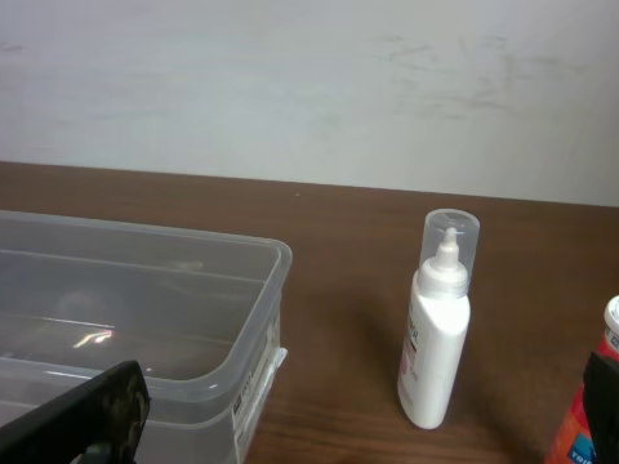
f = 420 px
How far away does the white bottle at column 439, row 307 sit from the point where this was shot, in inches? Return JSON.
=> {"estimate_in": 9.3}
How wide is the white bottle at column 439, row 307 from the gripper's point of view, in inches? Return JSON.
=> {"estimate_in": 1.4}
